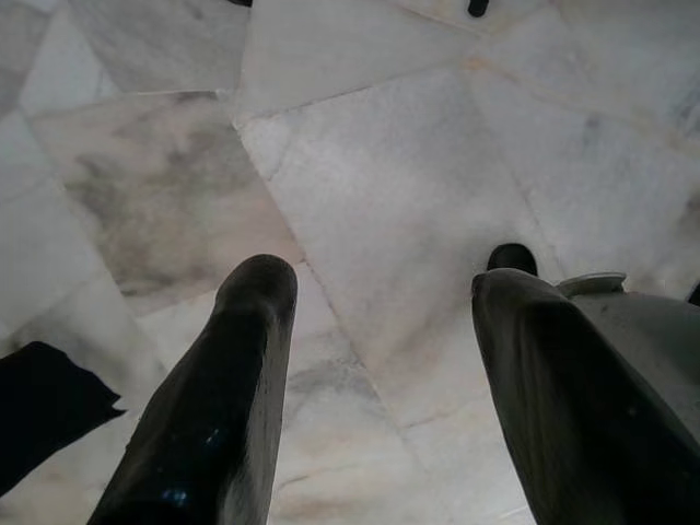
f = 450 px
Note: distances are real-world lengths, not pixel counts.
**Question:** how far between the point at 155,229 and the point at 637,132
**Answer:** A straight line from the point at 155,229 to the point at 637,132 would be 0.726 m long.

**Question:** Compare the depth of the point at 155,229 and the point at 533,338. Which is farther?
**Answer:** Comparing the point at 533,338 and the point at 155,229, the more distant object is the point at 155,229.

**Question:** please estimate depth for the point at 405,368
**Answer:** The camera is separated from the point at 405,368 by 0.672 m.

